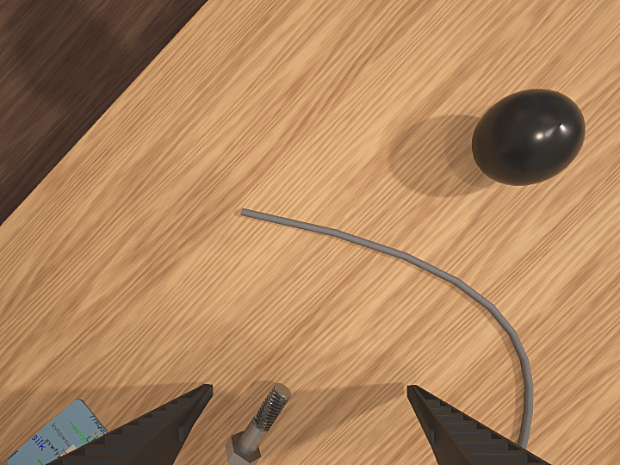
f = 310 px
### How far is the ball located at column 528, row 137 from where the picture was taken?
Roughly 11.6 cm.

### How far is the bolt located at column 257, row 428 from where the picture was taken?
Roughly 14.6 cm.

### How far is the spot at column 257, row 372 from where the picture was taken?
Roughly 15.9 cm.

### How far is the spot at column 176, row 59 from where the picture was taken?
Roughly 16.0 cm.

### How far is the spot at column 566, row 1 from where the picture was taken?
Roughly 15.0 cm.

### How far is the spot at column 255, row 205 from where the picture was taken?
Roughly 15.8 cm.

